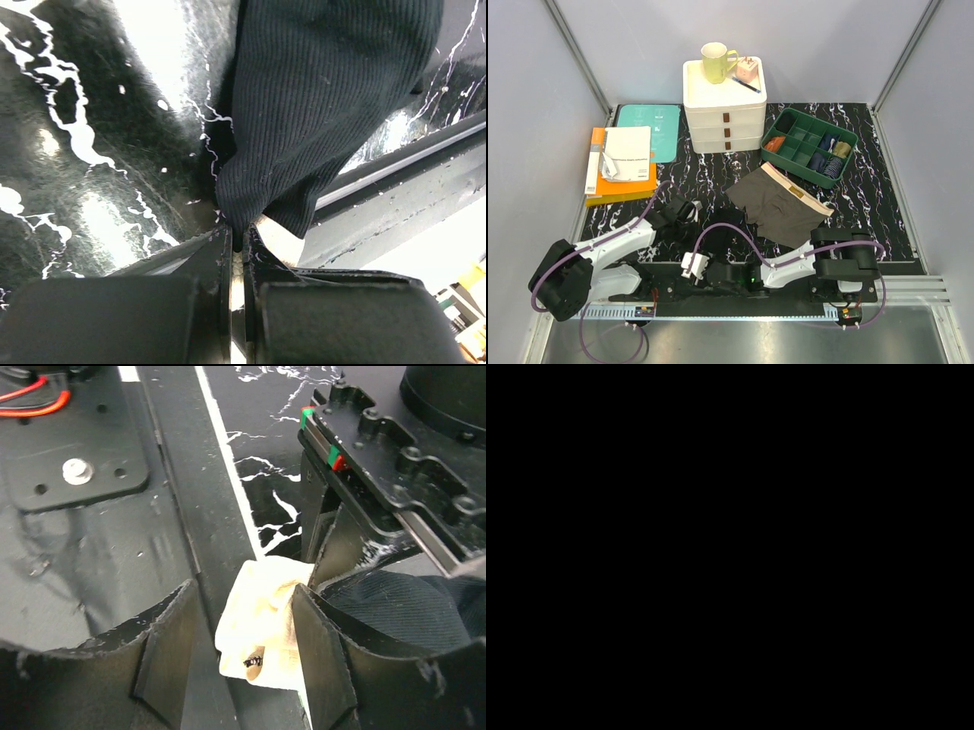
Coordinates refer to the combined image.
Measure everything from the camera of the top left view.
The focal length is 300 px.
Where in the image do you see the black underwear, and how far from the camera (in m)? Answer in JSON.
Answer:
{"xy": [326, 98], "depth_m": 0.118}

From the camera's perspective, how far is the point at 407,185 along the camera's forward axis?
0.820 ft

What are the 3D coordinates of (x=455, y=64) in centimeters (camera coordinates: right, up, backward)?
(13.0, 7.4, -18.0)

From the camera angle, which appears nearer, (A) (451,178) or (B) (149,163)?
(B) (149,163)

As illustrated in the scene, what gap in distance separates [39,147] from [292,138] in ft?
0.304

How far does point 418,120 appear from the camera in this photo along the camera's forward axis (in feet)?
0.659

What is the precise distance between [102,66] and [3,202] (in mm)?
61

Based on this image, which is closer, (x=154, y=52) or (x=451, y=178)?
(x=154, y=52)

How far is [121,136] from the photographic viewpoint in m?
0.109

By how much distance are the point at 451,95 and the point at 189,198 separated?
0.623 ft

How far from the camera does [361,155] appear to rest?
0.194 metres

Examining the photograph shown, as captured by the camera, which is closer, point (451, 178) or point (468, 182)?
point (451, 178)

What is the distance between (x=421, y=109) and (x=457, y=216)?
25.7 cm

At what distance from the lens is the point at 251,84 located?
4.59 inches

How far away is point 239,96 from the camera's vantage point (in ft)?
0.392

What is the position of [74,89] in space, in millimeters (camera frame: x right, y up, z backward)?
(-54, 30, -93)

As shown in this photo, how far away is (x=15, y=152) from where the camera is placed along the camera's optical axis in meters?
0.096

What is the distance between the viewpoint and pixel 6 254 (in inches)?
4.63
